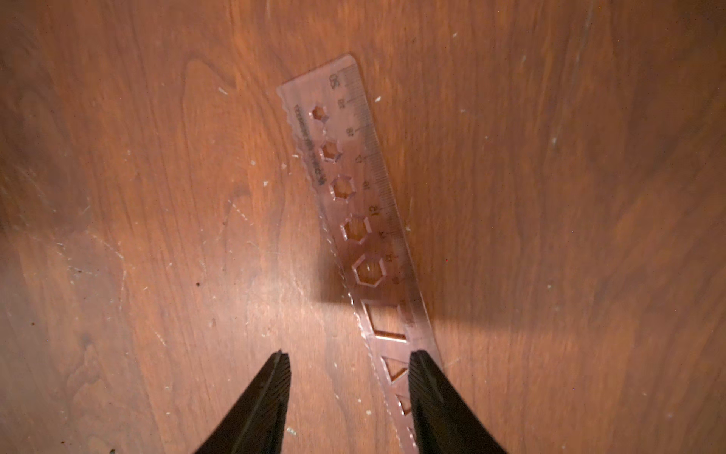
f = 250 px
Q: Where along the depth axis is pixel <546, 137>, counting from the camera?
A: 91 millimetres.
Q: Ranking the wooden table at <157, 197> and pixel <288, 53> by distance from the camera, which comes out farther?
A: The wooden table at <157, 197>.
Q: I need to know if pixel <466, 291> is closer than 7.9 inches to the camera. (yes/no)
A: Yes.
